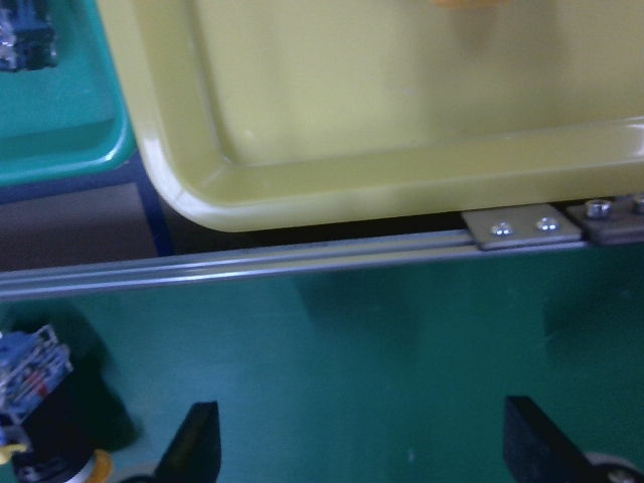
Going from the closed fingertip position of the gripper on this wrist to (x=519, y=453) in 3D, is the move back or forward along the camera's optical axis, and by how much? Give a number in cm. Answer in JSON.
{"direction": "back", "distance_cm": 2.6}

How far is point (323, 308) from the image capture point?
0.607 ft

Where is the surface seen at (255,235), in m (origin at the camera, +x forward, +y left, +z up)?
(0.235, 0.035, 0.003)

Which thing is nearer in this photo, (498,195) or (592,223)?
(592,223)

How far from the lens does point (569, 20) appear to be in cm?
18.5

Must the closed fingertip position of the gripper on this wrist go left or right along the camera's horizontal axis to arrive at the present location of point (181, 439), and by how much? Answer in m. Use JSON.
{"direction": "left", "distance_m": 0.049}

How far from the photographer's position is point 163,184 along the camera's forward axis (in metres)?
0.202

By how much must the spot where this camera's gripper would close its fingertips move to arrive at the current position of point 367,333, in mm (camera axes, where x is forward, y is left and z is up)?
(26, -6, 21)

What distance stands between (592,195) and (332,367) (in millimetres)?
123

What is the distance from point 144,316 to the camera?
0.656 ft

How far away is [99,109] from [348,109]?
121 mm

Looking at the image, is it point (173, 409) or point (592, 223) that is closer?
point (592, 223)

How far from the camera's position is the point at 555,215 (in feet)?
0.549

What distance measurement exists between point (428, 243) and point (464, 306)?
3.1 cm

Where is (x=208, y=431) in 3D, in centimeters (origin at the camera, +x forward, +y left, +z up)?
(13.2, 3.3, -5.4)

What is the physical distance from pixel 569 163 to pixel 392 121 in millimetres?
74

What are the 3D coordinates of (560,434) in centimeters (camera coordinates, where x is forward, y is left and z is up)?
(12.0, -6.1, -4.9)

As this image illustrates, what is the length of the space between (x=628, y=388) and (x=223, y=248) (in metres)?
0.193

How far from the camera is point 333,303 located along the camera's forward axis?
7.22 inches

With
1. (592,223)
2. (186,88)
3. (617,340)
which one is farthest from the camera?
(186,88)

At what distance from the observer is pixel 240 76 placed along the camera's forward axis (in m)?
0.210

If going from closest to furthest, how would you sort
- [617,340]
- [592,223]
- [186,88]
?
[592,223]
[617,340]
[186,88]

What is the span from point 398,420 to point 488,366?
4.5 cm

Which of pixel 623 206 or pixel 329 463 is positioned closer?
pixel 623 206

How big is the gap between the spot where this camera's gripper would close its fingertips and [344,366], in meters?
0.034

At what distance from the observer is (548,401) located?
19.2 cm

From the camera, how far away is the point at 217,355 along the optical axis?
0.669 ft
